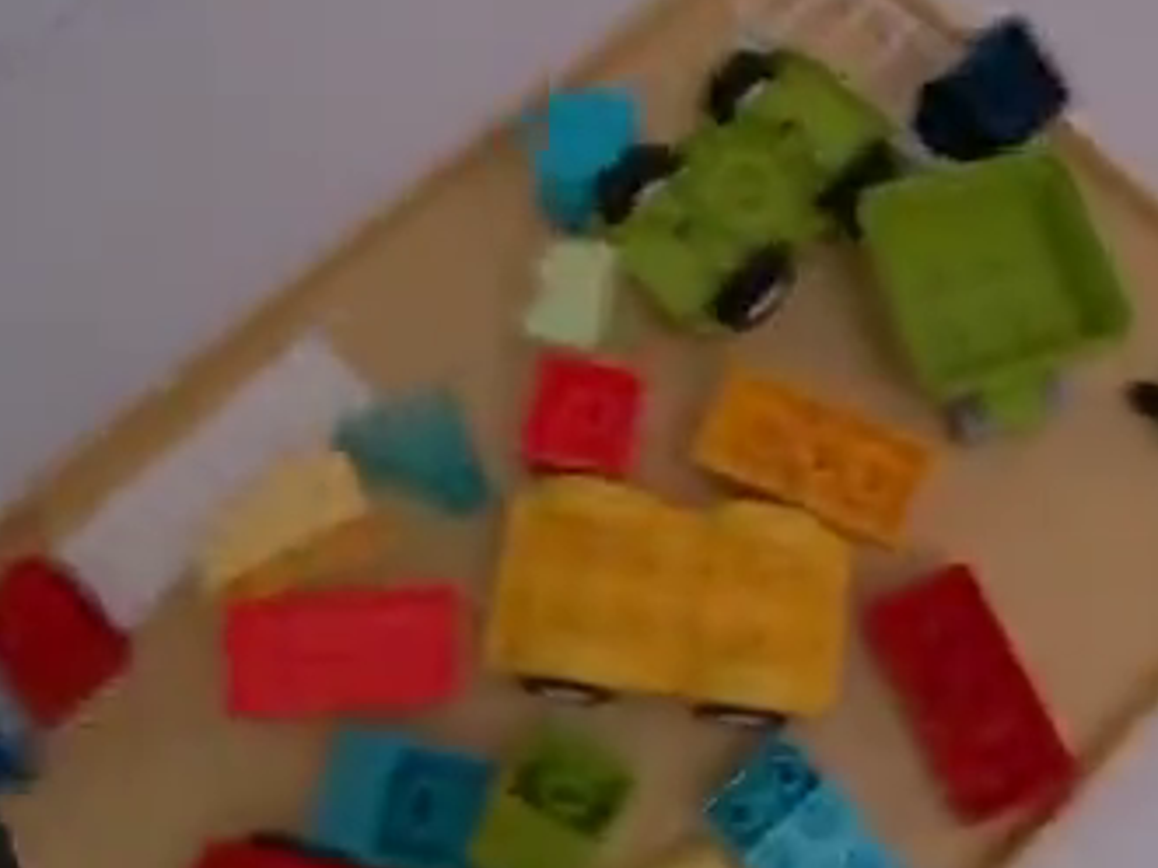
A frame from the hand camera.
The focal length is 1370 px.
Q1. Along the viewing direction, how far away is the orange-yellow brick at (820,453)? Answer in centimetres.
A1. 39.4 centimetres

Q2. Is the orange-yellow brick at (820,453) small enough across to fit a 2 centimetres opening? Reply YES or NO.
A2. NO

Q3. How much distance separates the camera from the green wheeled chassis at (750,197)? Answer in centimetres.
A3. 41.7 centimetres

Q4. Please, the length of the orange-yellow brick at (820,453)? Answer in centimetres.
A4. 6.5 centimetres

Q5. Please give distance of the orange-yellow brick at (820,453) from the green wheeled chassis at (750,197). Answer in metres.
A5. 0.082 metres

